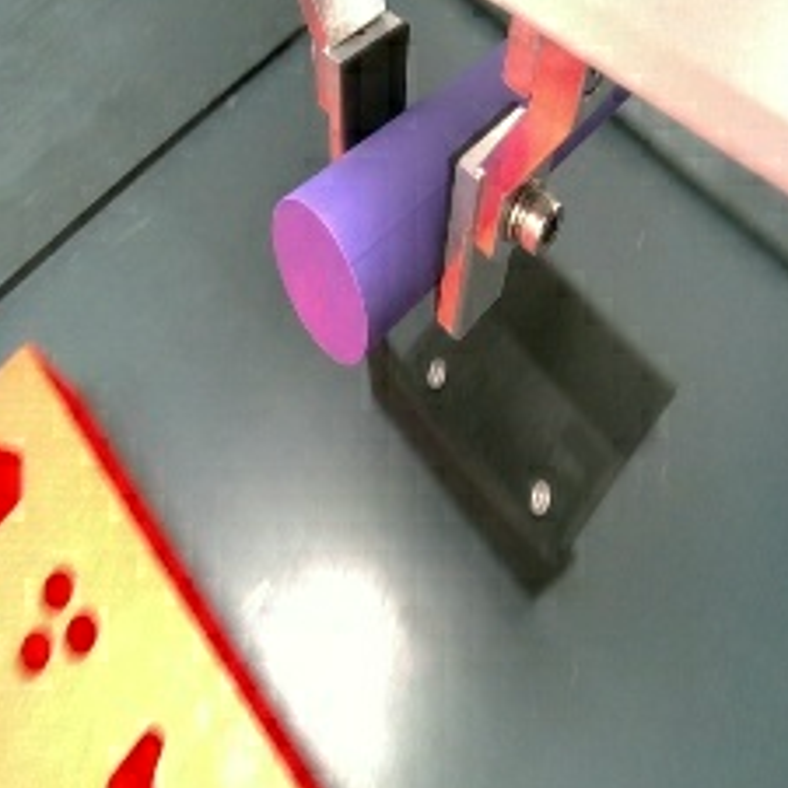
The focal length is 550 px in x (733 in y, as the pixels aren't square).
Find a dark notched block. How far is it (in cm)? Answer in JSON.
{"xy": [544, 386], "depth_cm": 31.1}
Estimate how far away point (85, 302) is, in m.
0.35
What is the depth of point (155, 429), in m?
0.32
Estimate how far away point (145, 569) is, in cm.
24.7
